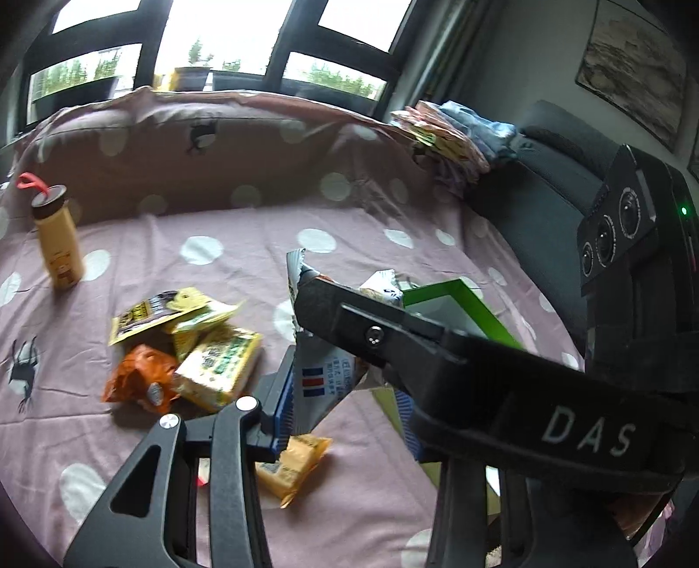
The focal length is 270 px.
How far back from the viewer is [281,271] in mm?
383

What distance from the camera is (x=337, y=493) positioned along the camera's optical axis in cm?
18.9

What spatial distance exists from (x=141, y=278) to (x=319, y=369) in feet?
1.100

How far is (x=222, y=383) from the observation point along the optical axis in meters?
0.203

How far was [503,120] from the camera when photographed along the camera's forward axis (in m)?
0.992

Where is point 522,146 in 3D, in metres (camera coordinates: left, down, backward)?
(-0.696, -0.565, -0.813)

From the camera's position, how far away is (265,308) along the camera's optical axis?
329 millimetres

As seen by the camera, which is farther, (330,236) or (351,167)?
(351,167)

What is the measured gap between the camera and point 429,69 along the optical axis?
0.949m

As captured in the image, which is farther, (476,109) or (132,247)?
(476,109)

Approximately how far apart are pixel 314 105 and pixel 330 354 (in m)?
0.652

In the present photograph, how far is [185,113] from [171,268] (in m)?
0.333

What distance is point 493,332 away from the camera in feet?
1.083

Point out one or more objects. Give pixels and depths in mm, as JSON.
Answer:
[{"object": "sheet", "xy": [219, 227], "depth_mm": 413}, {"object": "yellow box", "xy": [219, 367], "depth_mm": 216}, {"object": "yellow-and-black pouch", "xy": [149, 313], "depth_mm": 230}, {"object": "orange packet", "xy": [140, 380], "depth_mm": 169}]

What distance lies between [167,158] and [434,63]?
1.249 meters

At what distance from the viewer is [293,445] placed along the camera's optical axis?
194 mm

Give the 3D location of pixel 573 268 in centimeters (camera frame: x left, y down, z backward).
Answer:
(-67.4, -5.2, -60.2)

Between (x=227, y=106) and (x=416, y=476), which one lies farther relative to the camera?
(x=227, y=106)
